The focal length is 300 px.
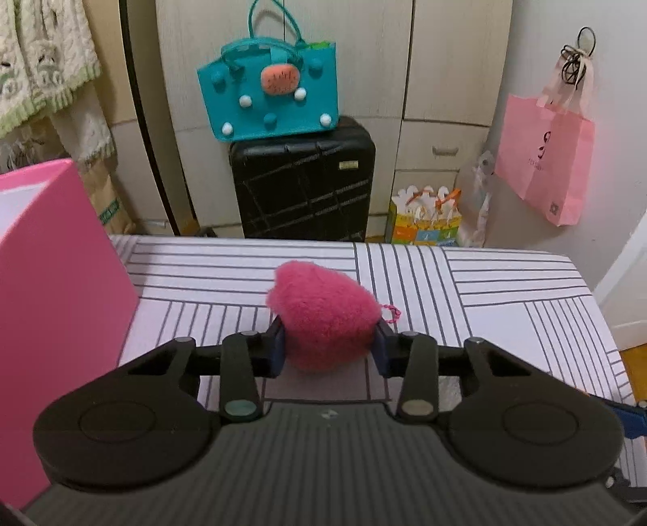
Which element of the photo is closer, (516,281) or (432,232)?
(516,281)

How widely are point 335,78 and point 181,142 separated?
20.17 inches

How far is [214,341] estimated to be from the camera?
0.542 feet

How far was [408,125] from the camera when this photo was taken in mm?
872

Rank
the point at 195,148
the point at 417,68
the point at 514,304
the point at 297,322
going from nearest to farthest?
the point at 297,322
the point at 514,304
the point at 417,68
the point at 195,148

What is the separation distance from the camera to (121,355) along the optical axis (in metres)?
0.150

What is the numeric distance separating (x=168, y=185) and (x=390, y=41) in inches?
36.72

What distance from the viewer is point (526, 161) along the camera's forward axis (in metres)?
0.641

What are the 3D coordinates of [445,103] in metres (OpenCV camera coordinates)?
(0.372, -0.460, 0.824)

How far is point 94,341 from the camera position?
0.407 ft

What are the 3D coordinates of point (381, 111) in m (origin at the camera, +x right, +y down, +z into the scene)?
(0.161, -0.415, 0.831)

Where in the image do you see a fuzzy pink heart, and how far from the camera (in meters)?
(324, 319), 0.130 meters

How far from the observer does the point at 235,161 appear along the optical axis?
0.656 metres

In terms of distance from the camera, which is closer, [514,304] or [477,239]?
[514,304]

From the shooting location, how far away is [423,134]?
89.9 centimetres

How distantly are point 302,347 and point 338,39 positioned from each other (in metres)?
0.808

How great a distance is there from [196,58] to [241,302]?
0.769m

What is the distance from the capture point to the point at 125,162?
0.920 m
